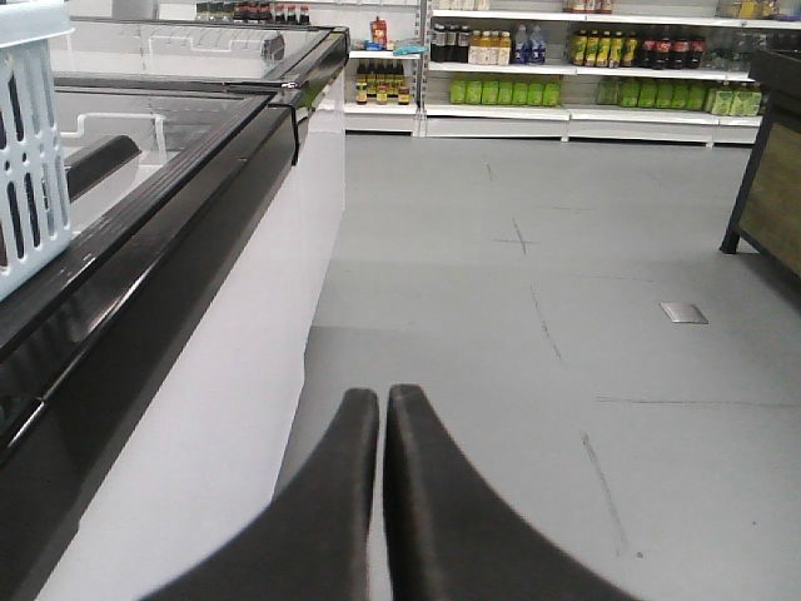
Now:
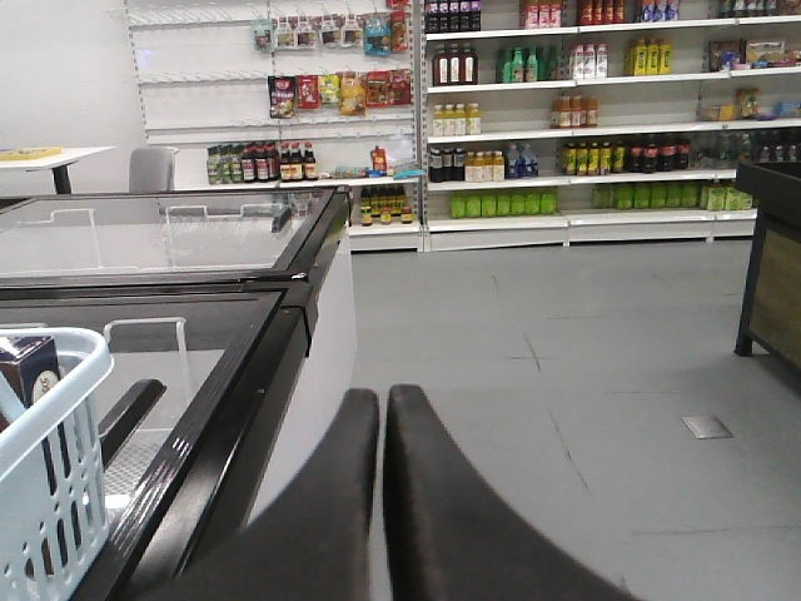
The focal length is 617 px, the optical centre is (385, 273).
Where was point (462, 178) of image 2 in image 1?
[465, 59]
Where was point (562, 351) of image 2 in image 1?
[549, 237]
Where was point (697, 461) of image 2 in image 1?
[670, 341]
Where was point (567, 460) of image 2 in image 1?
[543, 332]
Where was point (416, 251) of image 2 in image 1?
[410, 135]
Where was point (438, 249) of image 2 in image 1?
[433, 135]
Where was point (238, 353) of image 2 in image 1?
[220, 132]
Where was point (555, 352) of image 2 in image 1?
[542, 237]
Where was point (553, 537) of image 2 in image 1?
[523, 396]
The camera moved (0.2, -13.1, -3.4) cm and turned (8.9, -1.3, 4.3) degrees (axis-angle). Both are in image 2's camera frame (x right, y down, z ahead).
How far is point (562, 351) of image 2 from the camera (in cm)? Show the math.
Same point in image 1: (549, 237)
Lens distortion: small
With the camera's turn undone = (549, 237) rotated by (-8.9, 1.3, -4.3) degrees = (565, 320)
Disparity in y = 320 - 351 = -31 px
Pixels from centre = 320 - 273 = 47 px
Depth = (focal length * move down - pixels from centre * move ahead) / disparity = (617 * (-13.1) - 47 * (-3.4)) / (-31) = (-8082.7 - (-159.8)) / (-31) = -7922.9 / (-31) = 255.6 cm
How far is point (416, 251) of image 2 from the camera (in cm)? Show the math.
Same point in image 1: (410, 135)
Lens distortion: small
With the camera's turn undone = (410, 135) rotated by (-8.9, 1.3, -4.3) degrees = (417, 231)
Disparity in y = 231 - 251 = -20 px
Pixels from centre = 231 - 273 = -42 px
Depth = (focal length * move down - pixels from centre * move ahead) / disparity = (617 * (-13.1) - (-42) * (-3.4)) / (-20) = (-8082.7 - 142.8) / (-20) = -8225.5 / (-20) = 411.3 cm
